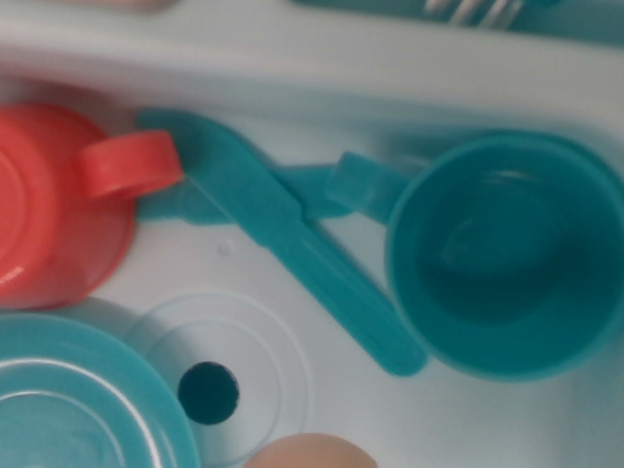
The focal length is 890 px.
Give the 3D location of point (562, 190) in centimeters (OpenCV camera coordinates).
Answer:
(6.3, -1.1, 22.6)

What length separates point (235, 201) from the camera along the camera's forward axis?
24.8 cm

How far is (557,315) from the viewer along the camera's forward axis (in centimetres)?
23.3

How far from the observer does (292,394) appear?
25.6cm

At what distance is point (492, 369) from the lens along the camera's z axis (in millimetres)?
210

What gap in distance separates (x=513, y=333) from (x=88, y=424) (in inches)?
4.76

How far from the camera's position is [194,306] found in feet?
0.84

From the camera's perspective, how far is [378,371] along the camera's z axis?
253 mm

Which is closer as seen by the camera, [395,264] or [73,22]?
[73,22]

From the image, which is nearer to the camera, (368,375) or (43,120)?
(43,120)

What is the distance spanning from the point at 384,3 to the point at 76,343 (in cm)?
12.4

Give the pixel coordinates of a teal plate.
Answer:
[24, 446]

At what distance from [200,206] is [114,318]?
0.135 ft

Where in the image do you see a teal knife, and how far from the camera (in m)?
(301, 250), 0.248 m

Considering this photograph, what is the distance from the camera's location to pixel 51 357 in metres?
0.25

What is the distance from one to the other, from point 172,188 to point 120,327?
0.04 metres

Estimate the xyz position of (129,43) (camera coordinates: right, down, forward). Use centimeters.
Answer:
(-4.0, -4.1, 19.2)

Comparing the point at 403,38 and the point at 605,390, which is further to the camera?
the point at 605,390

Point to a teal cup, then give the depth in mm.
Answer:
[512, 252], 246 mm

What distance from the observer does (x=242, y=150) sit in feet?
0.81
